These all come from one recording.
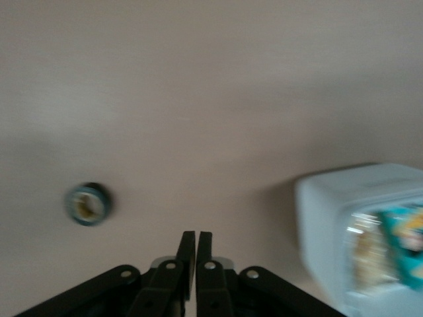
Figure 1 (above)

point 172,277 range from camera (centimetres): 10.9
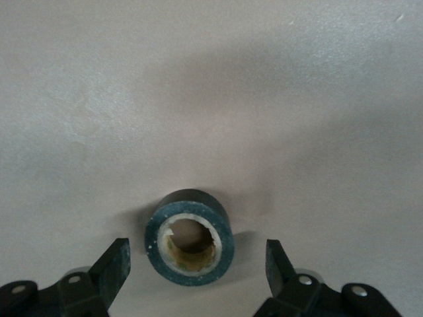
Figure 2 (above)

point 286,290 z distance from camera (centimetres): 9.9
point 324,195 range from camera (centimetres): 15.5
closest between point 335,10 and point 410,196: point 335,10
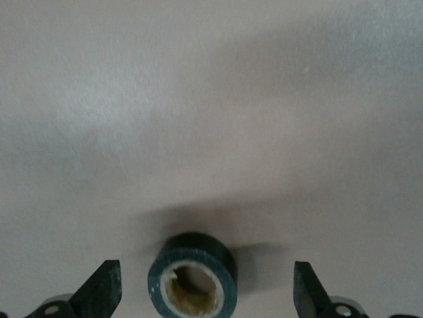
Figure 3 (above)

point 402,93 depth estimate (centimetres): 13.9
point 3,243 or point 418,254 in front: point 418,254
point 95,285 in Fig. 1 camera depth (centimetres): 10.2
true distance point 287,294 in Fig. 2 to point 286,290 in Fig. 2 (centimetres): 0.3
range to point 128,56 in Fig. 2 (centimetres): 13.2
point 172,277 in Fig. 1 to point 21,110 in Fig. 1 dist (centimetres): 30.9
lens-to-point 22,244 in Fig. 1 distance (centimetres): 34.3
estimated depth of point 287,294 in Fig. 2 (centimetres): 9.6
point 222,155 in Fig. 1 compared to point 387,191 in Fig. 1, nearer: point 387,191 in Fig. 1
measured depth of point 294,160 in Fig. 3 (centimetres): 15.2
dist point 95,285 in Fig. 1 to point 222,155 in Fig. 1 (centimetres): 24.8
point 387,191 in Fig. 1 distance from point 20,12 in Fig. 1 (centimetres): 42.9
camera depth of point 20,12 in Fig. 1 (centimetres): 28.1
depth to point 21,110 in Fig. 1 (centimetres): 30.4
